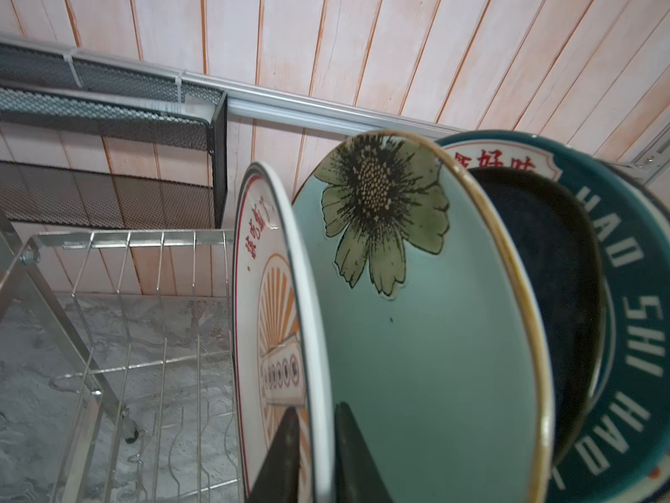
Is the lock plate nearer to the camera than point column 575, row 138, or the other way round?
lock plate not visible

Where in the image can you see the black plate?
column 554, row 283

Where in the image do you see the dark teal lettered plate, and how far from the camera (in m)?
column 640, row 304, 0.119 m

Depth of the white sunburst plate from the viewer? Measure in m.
0.158 m

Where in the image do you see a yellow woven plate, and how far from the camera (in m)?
not in the image

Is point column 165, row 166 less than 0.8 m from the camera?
yes

